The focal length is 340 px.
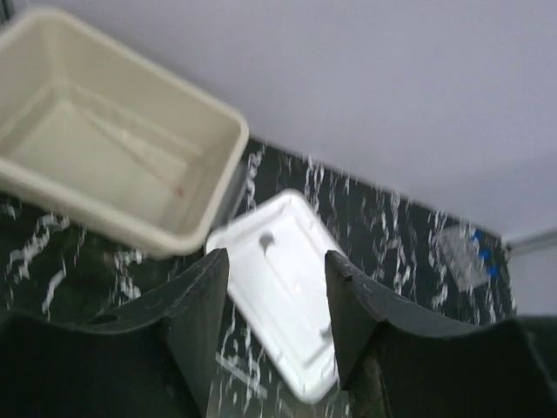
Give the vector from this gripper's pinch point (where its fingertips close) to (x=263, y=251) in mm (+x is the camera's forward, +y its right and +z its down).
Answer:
(418, -26, 46)

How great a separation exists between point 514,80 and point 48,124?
67.7cm

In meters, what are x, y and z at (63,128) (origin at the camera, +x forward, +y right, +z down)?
(0.498, -0.320, -0.124)

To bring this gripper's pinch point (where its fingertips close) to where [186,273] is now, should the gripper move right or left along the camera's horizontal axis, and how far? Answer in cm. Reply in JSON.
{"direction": "left", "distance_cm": 2.8}

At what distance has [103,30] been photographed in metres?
0.48

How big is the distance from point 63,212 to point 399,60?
0.50 meters

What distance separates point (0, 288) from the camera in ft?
1.31

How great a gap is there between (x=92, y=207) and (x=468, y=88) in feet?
1.74

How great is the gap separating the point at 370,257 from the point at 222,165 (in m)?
0.37

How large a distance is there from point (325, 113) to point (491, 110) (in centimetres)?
26.3

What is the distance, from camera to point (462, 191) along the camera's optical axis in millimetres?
748

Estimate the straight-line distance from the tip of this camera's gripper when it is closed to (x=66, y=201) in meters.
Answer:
0.28

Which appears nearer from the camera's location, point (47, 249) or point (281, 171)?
point (47, 249)

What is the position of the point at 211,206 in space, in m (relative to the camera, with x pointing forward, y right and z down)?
(0.401, -0.080, -0.006)

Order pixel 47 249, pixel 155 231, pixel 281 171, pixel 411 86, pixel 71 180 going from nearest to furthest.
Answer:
pixel 155 231 → pixel 47 249 → pixel 71 180 → pixel 411 86 → pixel 281 171

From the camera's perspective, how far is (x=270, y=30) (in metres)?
0.46

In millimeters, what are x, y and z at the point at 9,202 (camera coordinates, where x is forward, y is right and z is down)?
(434, -350, -13)

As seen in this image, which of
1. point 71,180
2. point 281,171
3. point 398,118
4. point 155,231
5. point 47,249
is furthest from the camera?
point 281,171

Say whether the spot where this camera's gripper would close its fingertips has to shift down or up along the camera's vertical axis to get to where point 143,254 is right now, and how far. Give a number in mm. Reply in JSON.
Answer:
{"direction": "down", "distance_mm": 41}

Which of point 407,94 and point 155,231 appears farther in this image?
point 407,94

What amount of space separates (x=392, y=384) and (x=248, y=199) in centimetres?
54.3

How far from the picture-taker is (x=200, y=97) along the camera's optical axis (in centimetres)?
45.4

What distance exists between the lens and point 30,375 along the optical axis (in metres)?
0.04

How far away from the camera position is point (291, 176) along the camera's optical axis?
663mm

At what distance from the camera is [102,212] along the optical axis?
1.124ft

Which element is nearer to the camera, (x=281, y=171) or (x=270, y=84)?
(x=270, y=84)

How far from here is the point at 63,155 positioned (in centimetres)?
48.4
